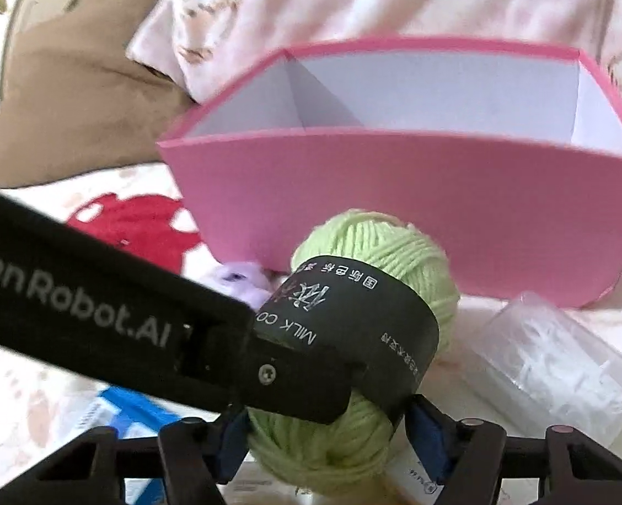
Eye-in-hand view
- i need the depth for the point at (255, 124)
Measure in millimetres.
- Approximately 355 millimetres.
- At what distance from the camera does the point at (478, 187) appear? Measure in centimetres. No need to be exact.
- Approximately 20 centimetres.
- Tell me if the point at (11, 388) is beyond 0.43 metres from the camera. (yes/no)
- No.
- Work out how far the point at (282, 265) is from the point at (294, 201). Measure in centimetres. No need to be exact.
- Approximately 6 centimetres.
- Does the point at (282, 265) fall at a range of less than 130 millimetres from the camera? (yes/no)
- No.
